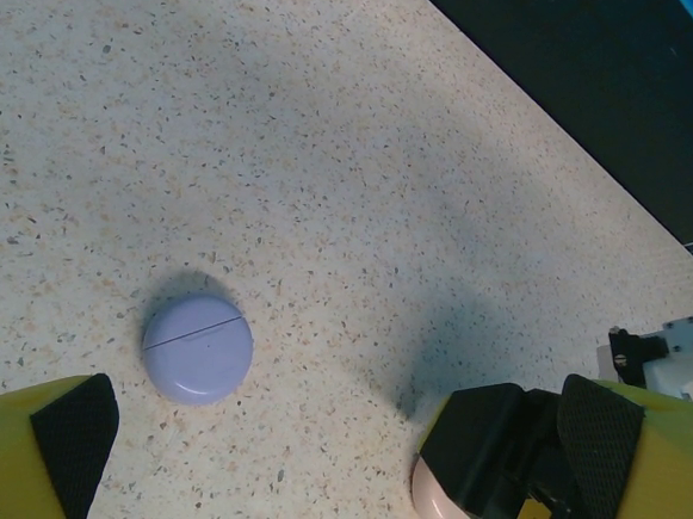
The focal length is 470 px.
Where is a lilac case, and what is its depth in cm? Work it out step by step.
Position in the image: (197, 348)
Edges: (153, 383), (241, 316)
Apparent span = sqrt((241 - 153)**2 + (383 - 316)**2) = 111 px
Real span ~ 4.7 cm
Depth = focal length * real span / apparent span = 470 * 4.7 / 111 = 19.9 cm
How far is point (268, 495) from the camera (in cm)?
22.2
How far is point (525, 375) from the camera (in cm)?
35.4
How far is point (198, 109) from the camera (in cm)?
26.0
